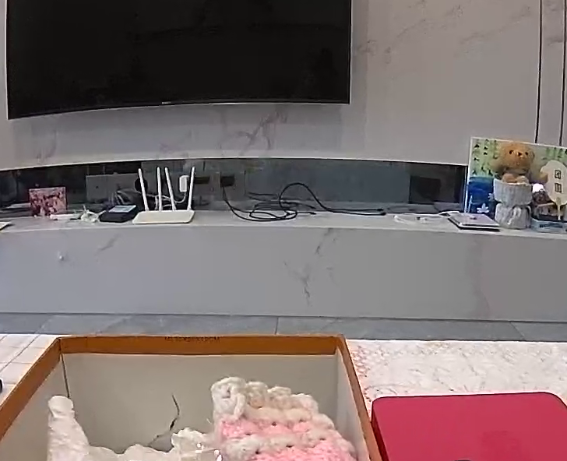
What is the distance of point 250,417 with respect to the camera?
0.320 m

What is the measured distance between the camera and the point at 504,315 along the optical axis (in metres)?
1.837

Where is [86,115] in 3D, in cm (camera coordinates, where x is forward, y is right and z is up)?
(202.0, -70.8, 43.6)

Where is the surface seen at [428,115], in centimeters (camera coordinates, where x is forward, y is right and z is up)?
(197.4, 49.9, 41.2)

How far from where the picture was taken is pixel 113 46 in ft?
6.106

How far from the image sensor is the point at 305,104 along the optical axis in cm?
198.4

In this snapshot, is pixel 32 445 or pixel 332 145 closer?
pixel 32 445

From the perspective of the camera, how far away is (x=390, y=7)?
1.895 meters

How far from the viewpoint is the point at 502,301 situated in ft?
5.998

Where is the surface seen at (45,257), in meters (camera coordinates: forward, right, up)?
(1.861, -0.803, -0.069)

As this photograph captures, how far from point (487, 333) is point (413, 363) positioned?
1238mm

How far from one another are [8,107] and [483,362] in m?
1.880

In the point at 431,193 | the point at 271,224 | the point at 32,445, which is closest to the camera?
the point at 32,445

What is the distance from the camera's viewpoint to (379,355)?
0.641 m

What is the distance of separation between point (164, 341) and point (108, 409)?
0.240 ft

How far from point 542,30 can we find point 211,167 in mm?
1291

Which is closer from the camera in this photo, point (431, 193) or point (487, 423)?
point (487, 423)

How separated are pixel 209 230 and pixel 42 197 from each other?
0.737m

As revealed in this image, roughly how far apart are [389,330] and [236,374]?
1.431m

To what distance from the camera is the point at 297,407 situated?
358 mm

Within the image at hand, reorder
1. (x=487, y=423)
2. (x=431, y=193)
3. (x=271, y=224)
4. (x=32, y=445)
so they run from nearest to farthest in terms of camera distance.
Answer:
(x=487, y=423)
(x=32, y=445)
(x=271, y=224)
(x=431, y=193)

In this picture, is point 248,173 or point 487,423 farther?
point 248,173

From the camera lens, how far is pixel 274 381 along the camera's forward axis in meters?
0.412
